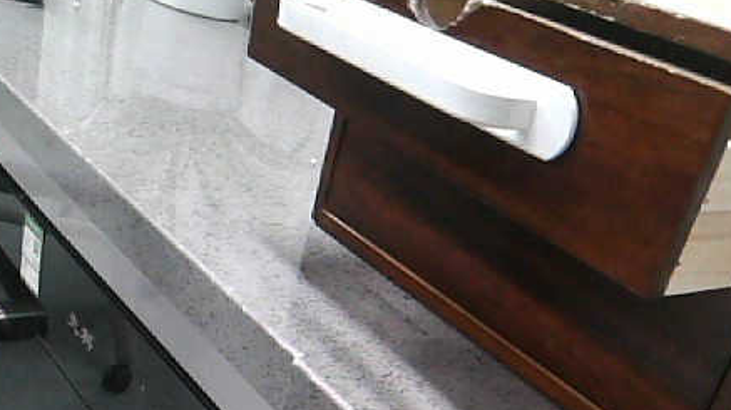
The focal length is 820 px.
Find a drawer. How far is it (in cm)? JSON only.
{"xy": [681, 183], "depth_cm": 29.4}
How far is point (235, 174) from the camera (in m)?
0.644
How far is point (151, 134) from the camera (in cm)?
67.8
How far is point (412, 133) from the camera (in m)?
0.396
